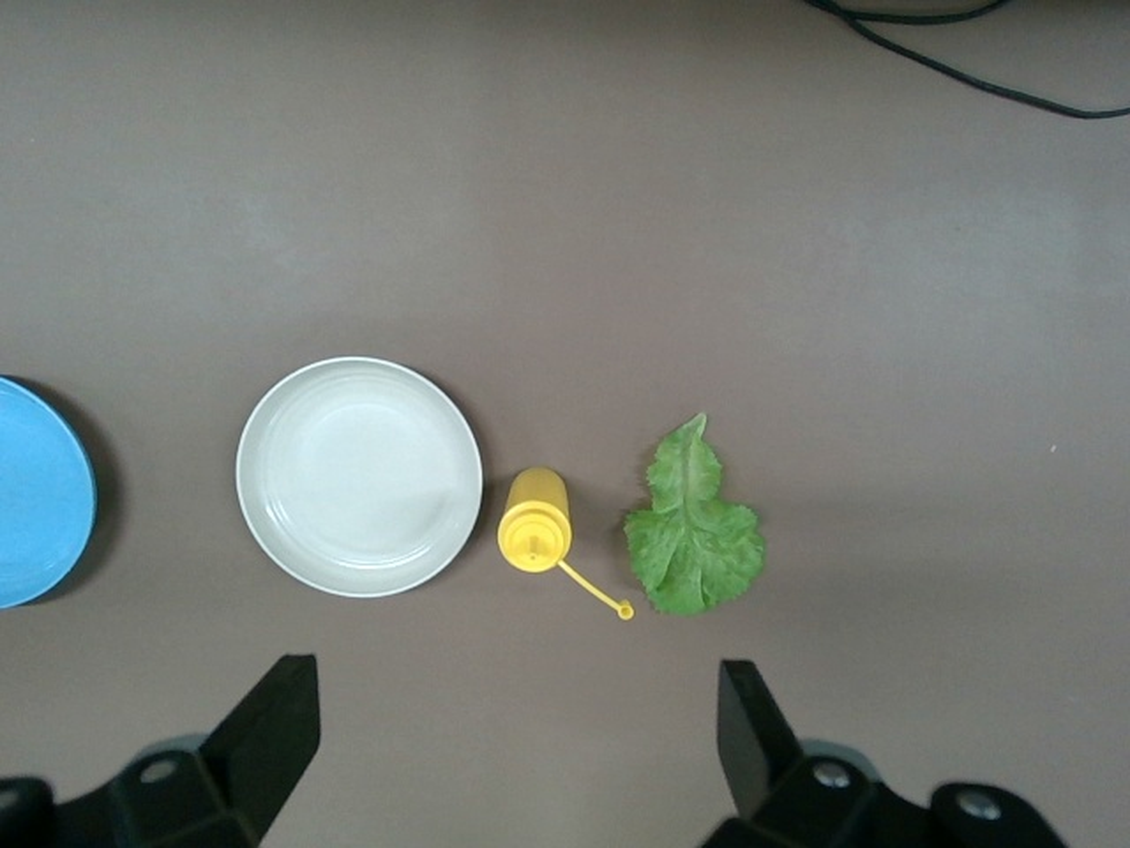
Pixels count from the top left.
Which one is physically more compact, the beige-white plate located at (359, 476) or the green lettuce leaf?
green lettuce leaf
From the camera's view, to reach the green lettuce leaf, which way must the blue plate located at (34, 492) travel horizontally?
right
camera frame: the location of the yellow squeeze bottle located at (534, 518) relative to the beige-white plate located at (359, 476), as left/right, up/down, forward/back distances? [cm]
right: 15.2, then down: 1.7, then back: 13.2
